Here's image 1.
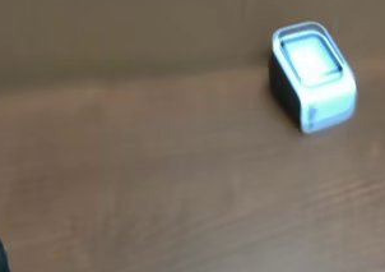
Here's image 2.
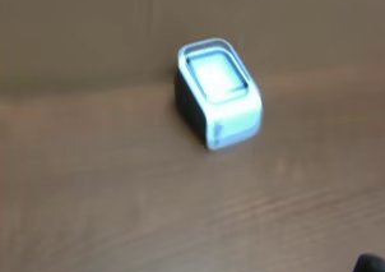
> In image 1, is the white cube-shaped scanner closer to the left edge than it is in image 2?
no
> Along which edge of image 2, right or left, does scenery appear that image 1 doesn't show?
right
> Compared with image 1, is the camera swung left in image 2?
no
